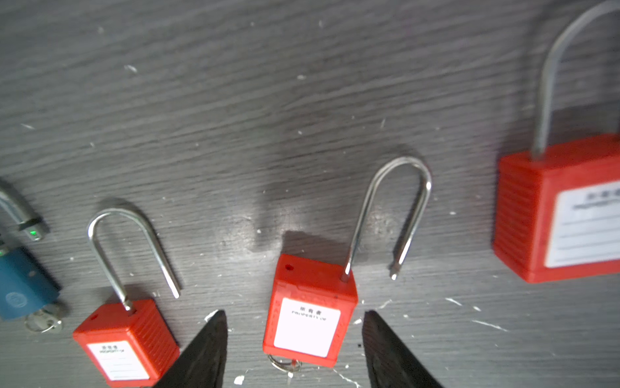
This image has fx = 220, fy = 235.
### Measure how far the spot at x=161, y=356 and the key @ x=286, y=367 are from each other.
0.078 meters.

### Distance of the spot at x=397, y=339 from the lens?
0.079 meters.

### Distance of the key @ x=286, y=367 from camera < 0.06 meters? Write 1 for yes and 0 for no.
0

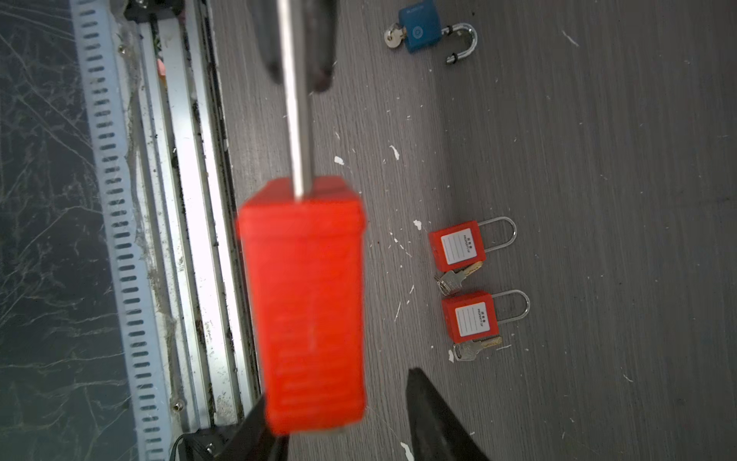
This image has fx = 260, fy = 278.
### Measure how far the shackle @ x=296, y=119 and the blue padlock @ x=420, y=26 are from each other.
0.288 meters.

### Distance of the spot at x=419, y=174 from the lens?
0.275 meters.

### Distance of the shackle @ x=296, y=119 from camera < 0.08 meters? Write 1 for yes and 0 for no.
1

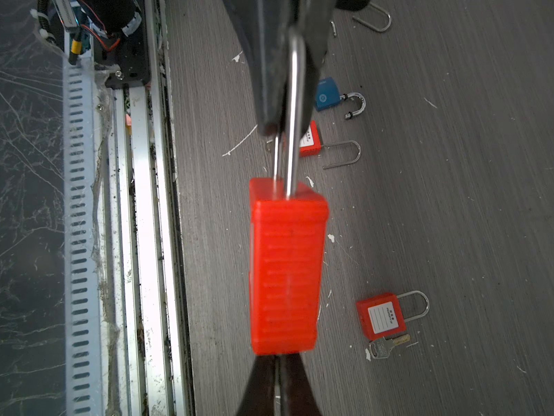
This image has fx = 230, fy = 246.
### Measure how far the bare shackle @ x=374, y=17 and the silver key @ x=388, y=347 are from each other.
0.447 meters.

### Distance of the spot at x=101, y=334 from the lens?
0.271 meters.

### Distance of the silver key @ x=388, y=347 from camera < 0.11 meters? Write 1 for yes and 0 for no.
0

